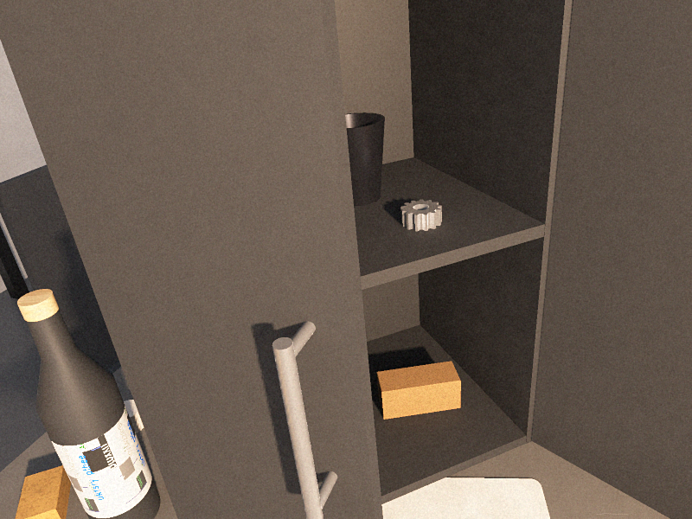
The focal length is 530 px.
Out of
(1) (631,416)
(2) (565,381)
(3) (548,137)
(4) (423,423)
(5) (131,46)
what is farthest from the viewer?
(4) (423,423)

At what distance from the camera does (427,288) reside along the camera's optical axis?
32.24 inches

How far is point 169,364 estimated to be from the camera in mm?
379

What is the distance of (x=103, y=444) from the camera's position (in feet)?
1.781

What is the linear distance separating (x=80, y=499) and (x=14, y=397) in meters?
2.030

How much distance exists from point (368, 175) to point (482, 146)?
5.13 inches

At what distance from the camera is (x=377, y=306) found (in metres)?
0.836

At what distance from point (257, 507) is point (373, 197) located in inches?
13.49

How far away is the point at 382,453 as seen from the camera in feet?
2.146

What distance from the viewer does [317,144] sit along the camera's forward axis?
0.251 meters

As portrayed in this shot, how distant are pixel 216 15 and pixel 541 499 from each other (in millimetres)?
587

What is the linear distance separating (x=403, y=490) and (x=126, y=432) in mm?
314

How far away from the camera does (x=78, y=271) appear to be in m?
2.157

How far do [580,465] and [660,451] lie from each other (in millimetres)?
106

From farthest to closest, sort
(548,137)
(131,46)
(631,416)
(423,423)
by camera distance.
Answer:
(423,423) > (631,416) > (548,137) > (131,46)

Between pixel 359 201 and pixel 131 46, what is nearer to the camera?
pixel 131 46

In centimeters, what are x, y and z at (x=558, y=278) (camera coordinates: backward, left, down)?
(-54.4, -21.7, 2.0)

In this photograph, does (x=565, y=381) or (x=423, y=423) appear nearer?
(x=565, y=381)

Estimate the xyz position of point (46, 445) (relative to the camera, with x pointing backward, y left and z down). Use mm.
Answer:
(-743, 418, 259)

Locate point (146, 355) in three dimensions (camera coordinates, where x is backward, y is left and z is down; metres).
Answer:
(-0.385, 0.144, 0.070)

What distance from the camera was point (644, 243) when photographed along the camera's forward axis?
0.465 m

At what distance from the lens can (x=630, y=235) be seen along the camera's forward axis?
472 millimetres
